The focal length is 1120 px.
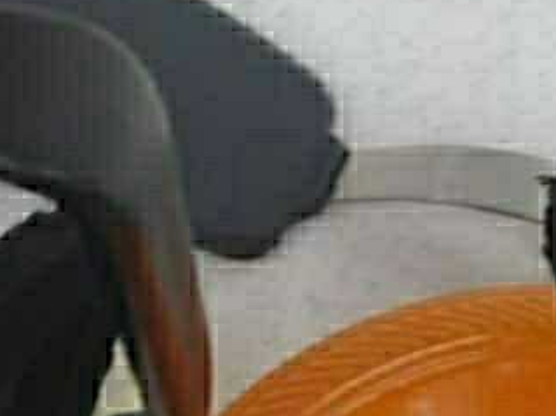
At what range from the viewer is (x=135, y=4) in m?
0.281

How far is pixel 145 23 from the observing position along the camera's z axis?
0.913ft

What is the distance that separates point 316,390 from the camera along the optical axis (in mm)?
213

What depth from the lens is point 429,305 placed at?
0.726ft

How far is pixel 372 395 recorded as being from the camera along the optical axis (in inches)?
8.41

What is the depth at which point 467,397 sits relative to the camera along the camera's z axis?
22.0 cm

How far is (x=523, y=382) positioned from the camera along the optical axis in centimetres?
22.0

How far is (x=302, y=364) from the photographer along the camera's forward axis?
21.5 cm

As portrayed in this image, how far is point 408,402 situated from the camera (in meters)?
0.217
